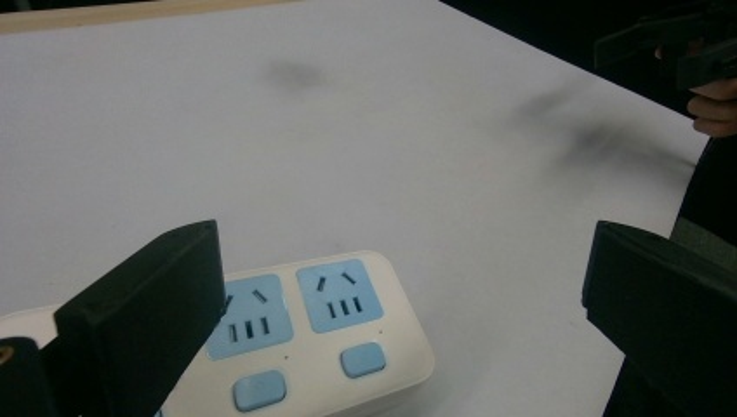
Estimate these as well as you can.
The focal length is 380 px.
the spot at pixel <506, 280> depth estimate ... 24.1 cm
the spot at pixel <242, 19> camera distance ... 42.6 cm
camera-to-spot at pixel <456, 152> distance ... 32.9 cm
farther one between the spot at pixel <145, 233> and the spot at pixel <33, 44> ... the spot at pixel <33, 44>
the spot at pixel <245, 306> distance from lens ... 16.4 cm
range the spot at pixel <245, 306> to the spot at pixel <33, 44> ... 33.2 cm
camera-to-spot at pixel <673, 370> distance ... 6.5 cm
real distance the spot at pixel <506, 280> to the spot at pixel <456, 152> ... 13.0 cm
